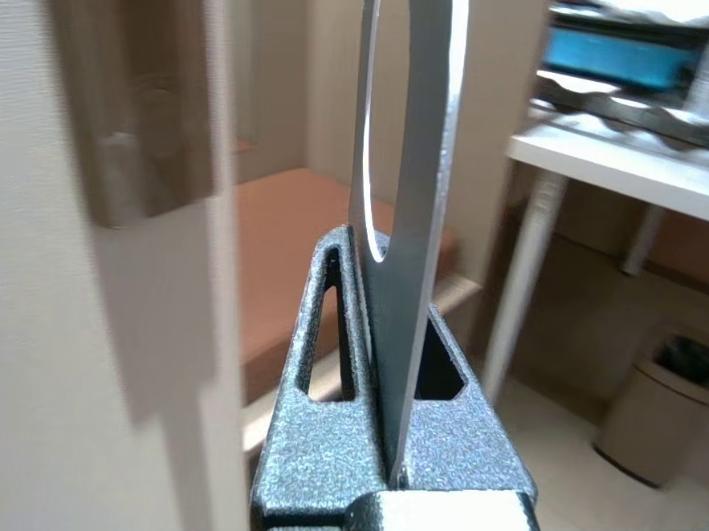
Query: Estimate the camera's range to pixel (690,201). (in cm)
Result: 73.6
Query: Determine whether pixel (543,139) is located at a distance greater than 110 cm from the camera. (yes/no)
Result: no
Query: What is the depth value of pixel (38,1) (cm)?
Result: 20.8
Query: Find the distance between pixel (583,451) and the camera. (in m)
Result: 1.222
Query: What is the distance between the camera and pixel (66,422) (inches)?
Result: 12.1
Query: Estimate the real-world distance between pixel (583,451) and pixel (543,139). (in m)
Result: 0.748
